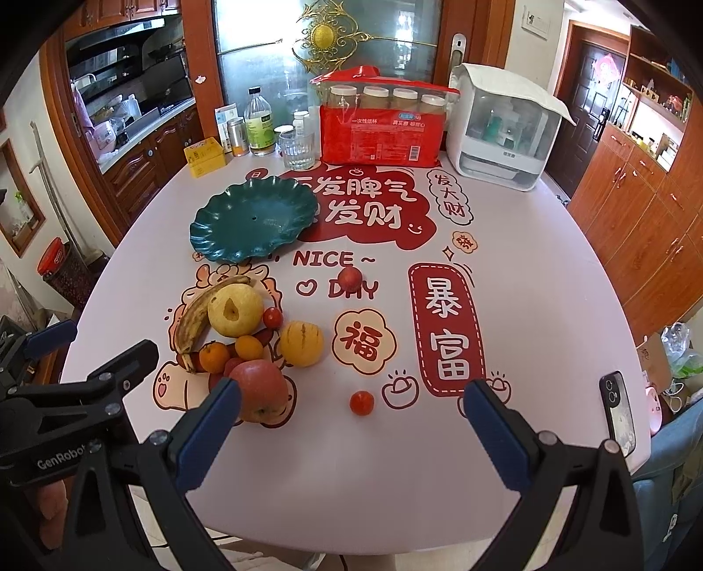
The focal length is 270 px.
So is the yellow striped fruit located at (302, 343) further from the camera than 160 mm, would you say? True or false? True
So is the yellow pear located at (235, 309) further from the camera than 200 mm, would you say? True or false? True
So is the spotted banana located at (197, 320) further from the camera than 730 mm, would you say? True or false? False
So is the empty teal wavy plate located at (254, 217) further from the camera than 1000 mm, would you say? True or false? False
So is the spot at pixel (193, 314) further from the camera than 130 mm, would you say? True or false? True
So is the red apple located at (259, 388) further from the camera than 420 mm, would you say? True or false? False
